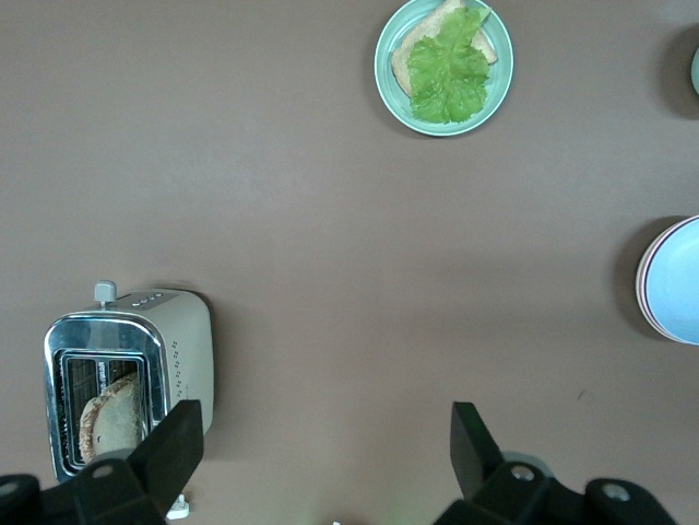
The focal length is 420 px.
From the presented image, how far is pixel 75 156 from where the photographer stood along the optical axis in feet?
2.160

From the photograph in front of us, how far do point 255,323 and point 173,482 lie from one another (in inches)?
22.38

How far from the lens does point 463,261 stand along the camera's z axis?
2.183ft

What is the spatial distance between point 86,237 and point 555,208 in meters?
0.743

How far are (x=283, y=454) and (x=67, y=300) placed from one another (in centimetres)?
44.0

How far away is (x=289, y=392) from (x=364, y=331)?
16.1 cm

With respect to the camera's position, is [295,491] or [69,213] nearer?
[69,213]

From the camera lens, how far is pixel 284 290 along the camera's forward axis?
0.679 m

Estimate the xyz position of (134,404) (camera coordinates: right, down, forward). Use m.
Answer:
(-0.275, 0.173, 0.530)

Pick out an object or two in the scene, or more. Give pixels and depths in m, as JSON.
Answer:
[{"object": "blue plate", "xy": [679, 282], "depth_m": 0.647}]

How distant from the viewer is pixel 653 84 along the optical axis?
62.6 centimetres

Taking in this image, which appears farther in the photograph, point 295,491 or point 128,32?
point 295,491

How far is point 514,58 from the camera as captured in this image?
0.625m

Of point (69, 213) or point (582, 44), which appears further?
point (69, 213)

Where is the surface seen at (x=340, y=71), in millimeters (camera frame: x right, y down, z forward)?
(-19, -294, 633)

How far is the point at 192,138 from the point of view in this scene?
25.64 inches

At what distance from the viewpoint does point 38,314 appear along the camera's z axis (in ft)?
2.273

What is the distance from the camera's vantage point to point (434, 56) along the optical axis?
0.594 m
